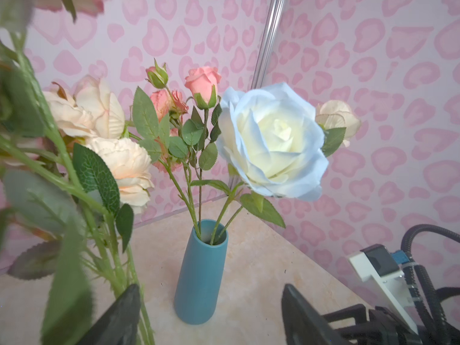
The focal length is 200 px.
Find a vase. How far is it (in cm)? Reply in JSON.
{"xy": [203, 260], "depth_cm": 36.5}
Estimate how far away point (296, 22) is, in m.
0.648
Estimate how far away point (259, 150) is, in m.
0.124
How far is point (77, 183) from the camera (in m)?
0.118
